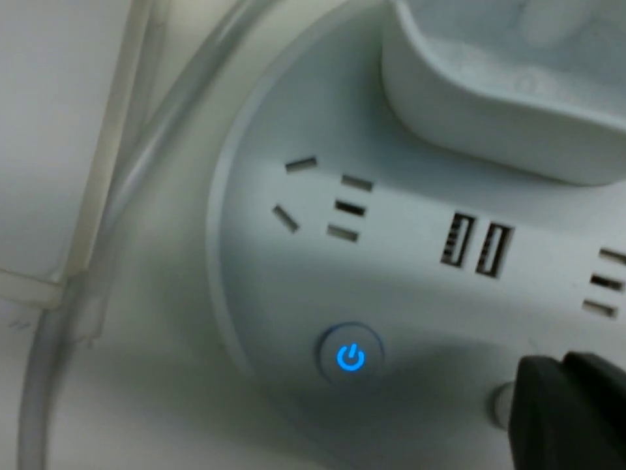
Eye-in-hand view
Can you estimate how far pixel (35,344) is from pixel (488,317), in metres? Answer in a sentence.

The distance separating pixel (488,317) and pixel (35,344) is roughly 0.127 metres.

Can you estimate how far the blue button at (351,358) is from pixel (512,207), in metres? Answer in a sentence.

The distance separating pixel (512,207) and the blue button at (351,358) is roughly 0.052 metres.

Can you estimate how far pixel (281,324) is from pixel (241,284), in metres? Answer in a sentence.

The distance separating pixel (241,284) and pixel (281,324) is roughly 0.014 metres.

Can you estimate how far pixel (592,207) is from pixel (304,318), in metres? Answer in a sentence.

The distance separating pixel (304,318) and pixel (592,207) is roughly 0.072 metres.

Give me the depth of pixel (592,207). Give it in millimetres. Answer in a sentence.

The distance between the lens and pixel (592,207) is 135 millimetres.

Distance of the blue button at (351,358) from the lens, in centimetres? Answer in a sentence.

Looking through the camera, the blue button at (351,358) is about 13.9 centimetres away.

